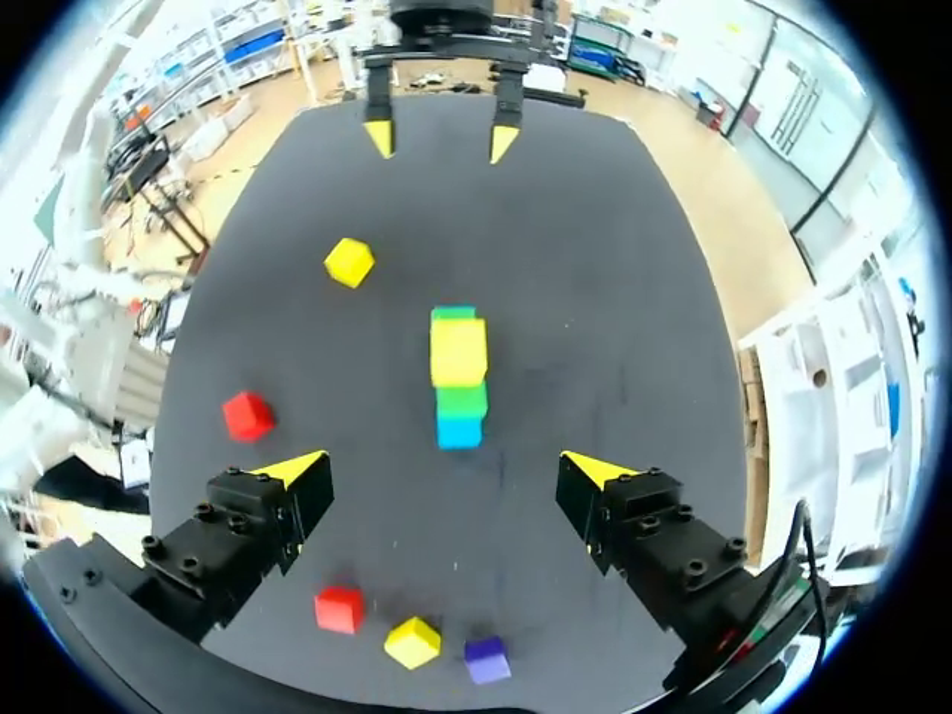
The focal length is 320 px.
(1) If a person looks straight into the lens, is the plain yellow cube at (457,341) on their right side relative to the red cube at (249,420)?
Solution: no
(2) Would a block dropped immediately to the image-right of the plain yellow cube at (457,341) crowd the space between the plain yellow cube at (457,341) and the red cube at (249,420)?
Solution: no
